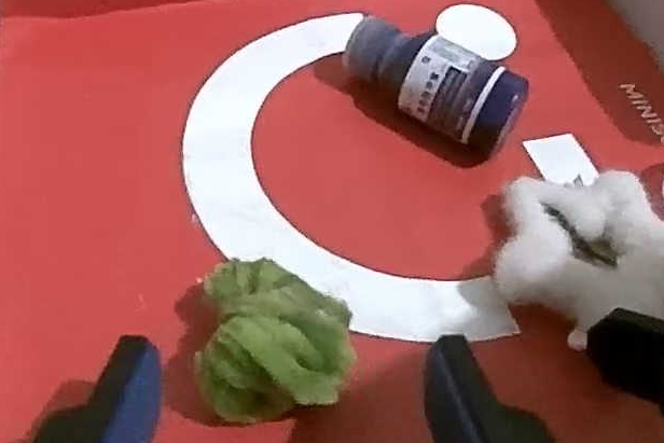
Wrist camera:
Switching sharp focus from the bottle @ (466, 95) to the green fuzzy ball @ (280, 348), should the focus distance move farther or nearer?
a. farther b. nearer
b

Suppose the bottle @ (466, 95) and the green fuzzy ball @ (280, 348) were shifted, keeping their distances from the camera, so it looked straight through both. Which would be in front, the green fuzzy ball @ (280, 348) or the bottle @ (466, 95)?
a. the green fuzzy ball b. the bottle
a

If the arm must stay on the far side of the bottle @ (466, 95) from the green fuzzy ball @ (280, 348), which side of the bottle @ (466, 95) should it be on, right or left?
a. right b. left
a

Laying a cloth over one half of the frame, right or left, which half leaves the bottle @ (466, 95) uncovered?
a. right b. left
b

